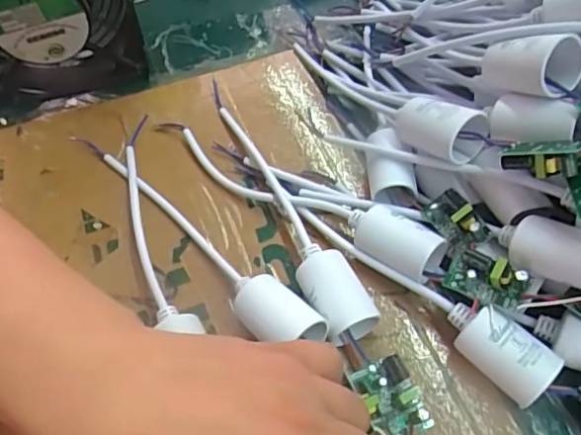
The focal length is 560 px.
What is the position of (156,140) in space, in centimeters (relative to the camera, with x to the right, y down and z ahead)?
(-9.1, -5.2, 38.3)

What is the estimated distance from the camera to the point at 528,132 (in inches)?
10.92

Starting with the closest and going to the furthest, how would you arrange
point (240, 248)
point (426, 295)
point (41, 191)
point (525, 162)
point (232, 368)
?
1. point (232, 368)
2. point (525, 162)
3. point (426, 295)
4. point (240, 248)
5. point (41, 191)

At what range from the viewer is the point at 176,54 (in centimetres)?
43.9

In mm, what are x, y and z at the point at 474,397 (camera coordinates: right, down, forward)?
(88, 86, 269)

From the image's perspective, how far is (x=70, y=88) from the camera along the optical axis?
0.413m

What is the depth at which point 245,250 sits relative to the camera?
1.074 feet

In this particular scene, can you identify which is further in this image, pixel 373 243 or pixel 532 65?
pixel 373 243

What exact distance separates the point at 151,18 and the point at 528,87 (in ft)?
1.019

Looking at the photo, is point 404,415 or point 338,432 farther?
point 404,415

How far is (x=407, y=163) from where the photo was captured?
0.319 m

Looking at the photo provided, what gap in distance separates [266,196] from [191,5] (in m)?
0.217

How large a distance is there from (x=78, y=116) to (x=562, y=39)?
12.19 inches

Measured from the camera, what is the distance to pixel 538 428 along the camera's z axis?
26.5 cm

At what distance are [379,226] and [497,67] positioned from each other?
10.2 centimetres

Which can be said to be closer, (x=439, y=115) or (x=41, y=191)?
(x=439, y=115)

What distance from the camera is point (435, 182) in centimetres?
33.2

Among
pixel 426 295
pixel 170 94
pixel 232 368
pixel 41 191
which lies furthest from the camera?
pixel 170 94

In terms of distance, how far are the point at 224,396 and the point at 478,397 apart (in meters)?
0.136

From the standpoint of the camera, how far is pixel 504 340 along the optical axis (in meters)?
0.261

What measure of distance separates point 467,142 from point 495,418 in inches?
5.45

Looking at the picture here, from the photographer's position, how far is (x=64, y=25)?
37.0cm

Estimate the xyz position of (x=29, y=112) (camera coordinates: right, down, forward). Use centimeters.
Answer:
(-19.0, -7.6, 40.9)
